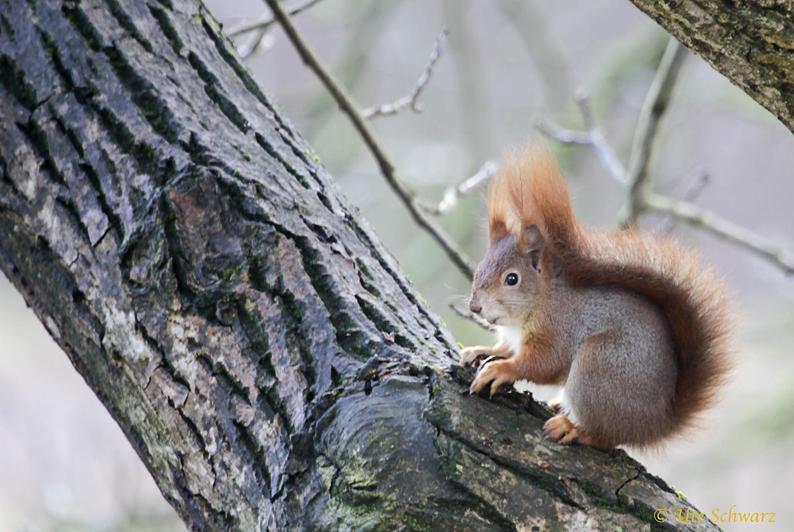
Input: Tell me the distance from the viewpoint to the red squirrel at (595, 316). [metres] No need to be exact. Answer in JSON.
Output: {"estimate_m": 0.76}
